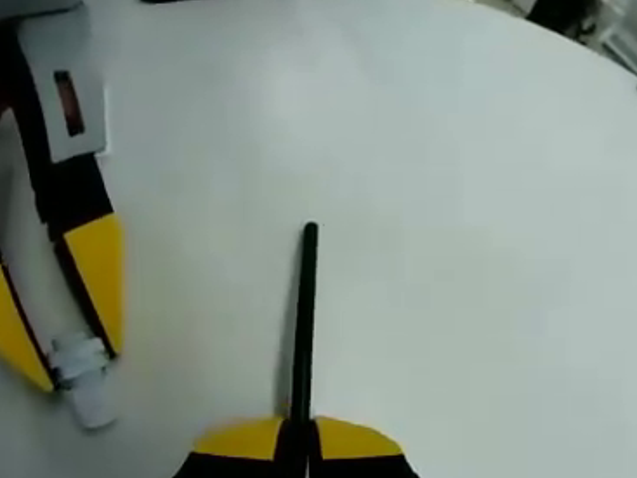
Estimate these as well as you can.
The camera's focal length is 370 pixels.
**Is the gland at (82, 378) in front of the point at (327, 371), as seen from the camera? (Y/N)**
Y

**I want to know how far the point at (210, 259) is from the camera. Measure in m.**
around 0.149 m

**Am I right that the point at (174, 372) is closer to the camera than the point at (452, 39), or not? (Y/N)**
Y

**The point at (547, 207) — depth? Measure in m.**
around 0.209 m

**What's the depth to the point at (261, 44)? Measure in m.**
around 0.243 m

**At what distance from the camera does the point at (334, 334) appear? Measure in m.**
around 0.142 m

